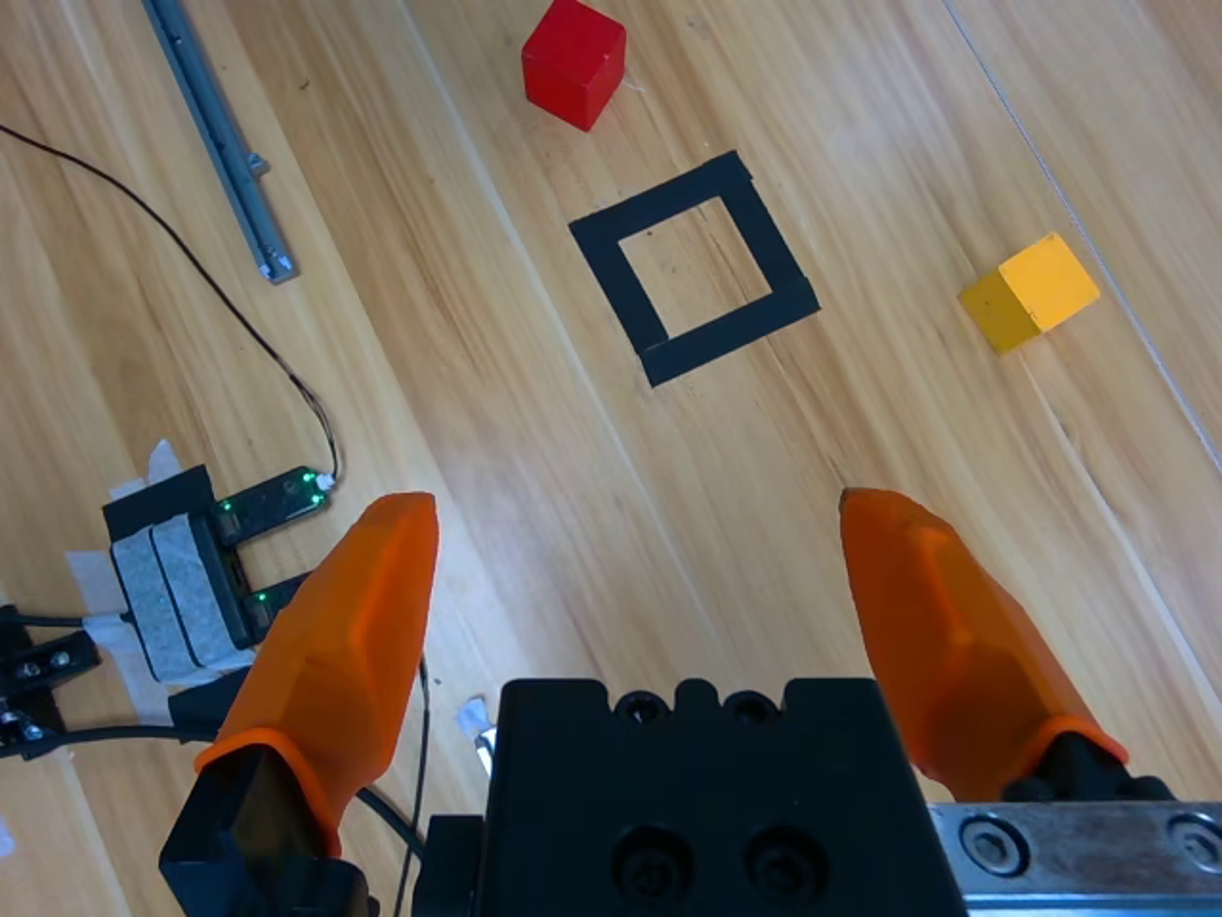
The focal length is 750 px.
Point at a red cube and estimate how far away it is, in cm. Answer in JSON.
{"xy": [575, 52], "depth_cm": 37.7}
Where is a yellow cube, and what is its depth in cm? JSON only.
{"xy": [1041, 287], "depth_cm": 36.8}
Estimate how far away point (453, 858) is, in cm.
7.5
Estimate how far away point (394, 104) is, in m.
0.415
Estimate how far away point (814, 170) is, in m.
0.416
